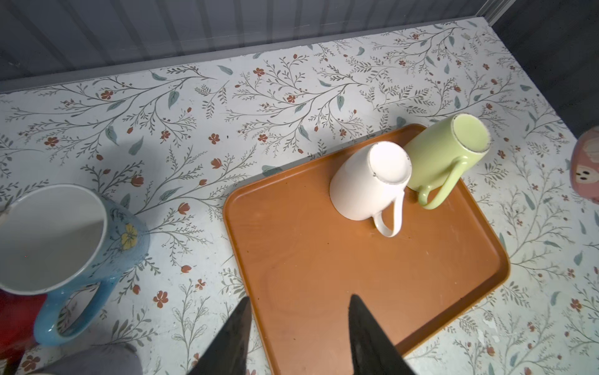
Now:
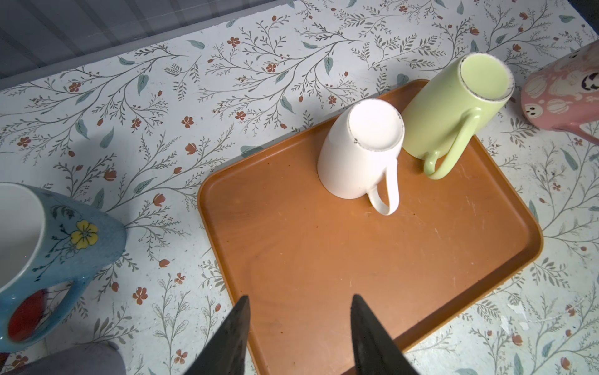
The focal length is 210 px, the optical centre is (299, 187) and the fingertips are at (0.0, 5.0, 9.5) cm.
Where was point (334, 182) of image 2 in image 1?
[345, 205]
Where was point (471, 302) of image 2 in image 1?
[454, 317]
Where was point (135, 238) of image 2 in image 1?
[158, 243]
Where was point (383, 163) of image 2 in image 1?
[393, 194]
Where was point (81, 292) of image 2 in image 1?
[110, 292]
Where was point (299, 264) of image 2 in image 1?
[311, 276]
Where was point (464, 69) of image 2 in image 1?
[456, 125]
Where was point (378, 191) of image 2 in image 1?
[382, 216]
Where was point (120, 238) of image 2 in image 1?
[145, 242]
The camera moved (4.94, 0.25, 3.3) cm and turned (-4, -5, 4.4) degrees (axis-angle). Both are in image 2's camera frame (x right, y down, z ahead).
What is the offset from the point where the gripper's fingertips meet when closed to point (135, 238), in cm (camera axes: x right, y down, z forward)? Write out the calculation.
Same point in image 1: (158, 243)
Lens distortion: small
Without the rotation = (158, 243) rotated by (4, 5, -4.4) degrees = (189, 234)
Parallax in x = 189 - 135 = 54 px
Pixels from centre = 189 - 299 = -110 px
Depth = (focal length * move right - pixels from centre * move ahead) / parallax = (210 * 4.94 - (-110) * 3.3) / 54 = (1037.4 - (-363)) / 54 = 1400.4 / 54 = 25.9 cm
Right of the camera ≈ -20.3 cm
Down from the camera ≈ 6.0 cm
Offset = (right, down, depth) - fingertips = (-20.3, 6.0, 25.9) - (0.0, 5.0, 9.5) = (-20.3, 1.0, 16.4) cm
Between the fingers? no
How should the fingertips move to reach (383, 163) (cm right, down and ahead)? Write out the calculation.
Same point in image 1: (393, 194)
Lens distortion: small
Without the rotation = (393, 194) rotated by (4, 5, -4.4) degrees = (416, 171)
Parallax in x = 416 - 383 = 33 px
Pixels from centre = 416 - 299 = 117 px
Depth = (focal length * move right - pixels from centre * move ahead) / parallax = (210 * 4.94 - 117 * 3.3) / 33 = (1037.4 - 386.1) / 33 = 651.3 / 33 = 19.7 cm
Right of the camera ≈ 7.9 cm
Down from the camera ≈ -2.1 cm
Offset = (right, down, depth) - fingertips = (7.9, -2.1, 19.7) - (0.0, 5.0, 9.5) = (7.9, -7.1, 10.2) cm
Between the fingers? no
